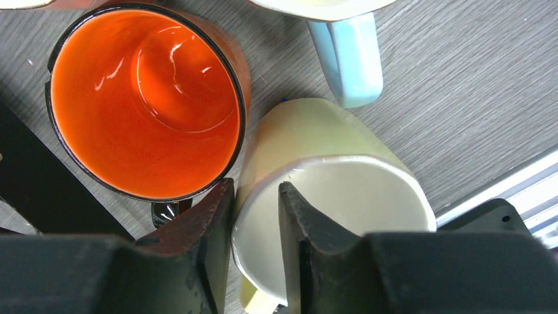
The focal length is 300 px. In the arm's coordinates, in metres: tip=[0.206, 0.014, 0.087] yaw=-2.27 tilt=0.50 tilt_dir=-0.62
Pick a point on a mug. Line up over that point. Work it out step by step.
Mug: at (314, 149)
Going straight down, the gripper lands at: (255, 187)
Error right in the picture ~ 0.023 m
Error up in the picture ~ 0.031 m
Picture right, in the arm's axes = (cos(yaw), sin(yaw)) = (cos(-2.27), sin(-2.27)) = (-0.644, -0.765)
Picture up, in the arm's axes = (-sin(yaw), cos(yaw)) = (0.765, -0.644)
Move = error right * picture right + error up * picture up = 0.023 * (-0.644, -0.765) + 0.031 * (0.765, -0.644) = (0.009, -0.038) m
Target = tip + move = (0.206, 0.014) + (0.009, -0.038) = (0.215, -0.024) m
Distance to move = sqrt(0.009**2 + (-0.038)**2) = 0.039 m
Already lined up (within 0.02 m)? 0.039 >= 0.02, so no
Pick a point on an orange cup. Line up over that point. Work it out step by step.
Orange cup: at (147, 88)
Going straight down, the gripper lands at: (255, 187)
Error right in the picture ~ -0.076 m
Error up in the picture ~ 0.037 m
Picture right, in the arm's axes = (cos(yaw), sin(yaw)) = (cos(-2.27), sin(-2.27)) = (-0.644, -0.765)
Picture up, in the arm's axes = (-sin(yaw), cos(yaw)) = (0.765, -0.644)
Move = error right * picture right + error up * picture up = -0.076 * (-0.644, -0.765) + 0.037 * (0.765, -0.644) = (0.077, 0.034) m
Target = tip + move = (0.206, 0.014) + (0.077, 0.034) = (0.283, 0.048) m
Distance to move = sqrt(0.077**2 + 0.034**2) = 0.084 m
Already lined up (within 0.02 m)? 0.084 >= 0.02, so no
